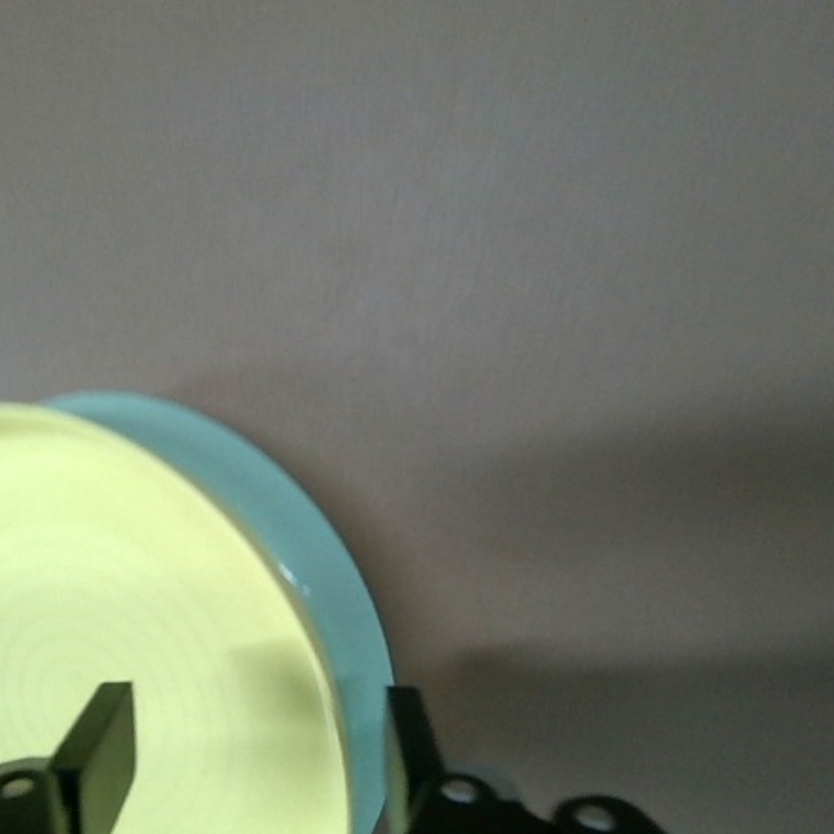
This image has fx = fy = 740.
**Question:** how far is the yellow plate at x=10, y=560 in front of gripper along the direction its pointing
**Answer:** 7.2 centimeters.

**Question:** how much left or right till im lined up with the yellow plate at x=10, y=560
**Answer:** 8.4 centimeters to the left.

